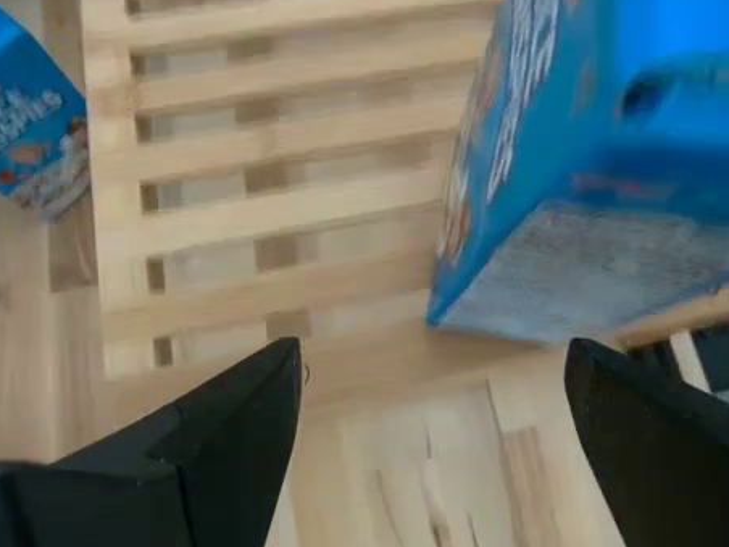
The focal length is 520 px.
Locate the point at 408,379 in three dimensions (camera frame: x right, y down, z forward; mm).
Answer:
(14, 34, 164)

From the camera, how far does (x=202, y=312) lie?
17.0 cm

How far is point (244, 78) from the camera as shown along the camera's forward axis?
193 mm

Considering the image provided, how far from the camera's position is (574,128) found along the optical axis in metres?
0.06

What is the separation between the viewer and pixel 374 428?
1.055 feet

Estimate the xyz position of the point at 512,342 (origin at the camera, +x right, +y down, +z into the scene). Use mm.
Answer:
(48, 23, 168)

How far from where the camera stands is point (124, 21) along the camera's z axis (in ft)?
0.65

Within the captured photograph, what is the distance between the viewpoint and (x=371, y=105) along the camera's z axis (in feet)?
0.64

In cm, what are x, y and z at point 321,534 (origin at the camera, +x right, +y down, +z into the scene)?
(-2.5, 15.3, 30.3)

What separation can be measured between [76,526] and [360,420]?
291mm

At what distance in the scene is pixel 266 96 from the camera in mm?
191

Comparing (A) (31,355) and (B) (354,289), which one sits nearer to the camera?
(B) (354,289)

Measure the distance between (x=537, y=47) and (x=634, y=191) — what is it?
0.103ft

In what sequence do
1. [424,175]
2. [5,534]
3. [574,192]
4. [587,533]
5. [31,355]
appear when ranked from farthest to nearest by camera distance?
[31,355], [587,533], [424,175], [574,192], [5,534]

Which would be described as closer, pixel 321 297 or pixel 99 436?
pixel 321 297

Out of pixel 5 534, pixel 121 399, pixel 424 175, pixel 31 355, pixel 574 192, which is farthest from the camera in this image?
pixel 31 355

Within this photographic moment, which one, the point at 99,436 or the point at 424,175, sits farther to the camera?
the point at 99,436

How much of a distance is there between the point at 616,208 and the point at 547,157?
13mm

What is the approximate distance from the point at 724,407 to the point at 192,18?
0.21m

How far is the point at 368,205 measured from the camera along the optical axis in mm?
179

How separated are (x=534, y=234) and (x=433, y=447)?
26.0cm

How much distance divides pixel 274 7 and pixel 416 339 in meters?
0.14

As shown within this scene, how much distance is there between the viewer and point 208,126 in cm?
19.1
